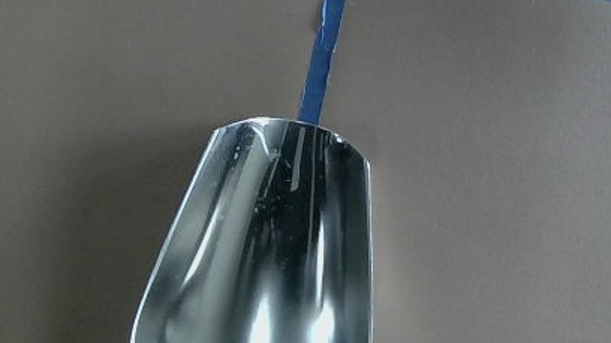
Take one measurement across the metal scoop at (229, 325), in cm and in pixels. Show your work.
Physical size ≈ 9.9 cm
Edges: (134, 325), (370, 325)
Apparent size = 370 - 134 = 236 px
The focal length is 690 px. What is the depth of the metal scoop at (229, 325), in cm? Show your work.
Distance = focal length * physical size / apparent size = 690 * 9.9 / 236 = 28.9 cm
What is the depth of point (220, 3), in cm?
32.4
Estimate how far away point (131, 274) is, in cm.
32.5
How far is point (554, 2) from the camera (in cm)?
32.3
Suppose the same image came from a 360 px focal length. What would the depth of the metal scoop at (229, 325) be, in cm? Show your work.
Distance = focal length * physical size / apparent size = 360 * 9.9 / 236 = 15.1 cm
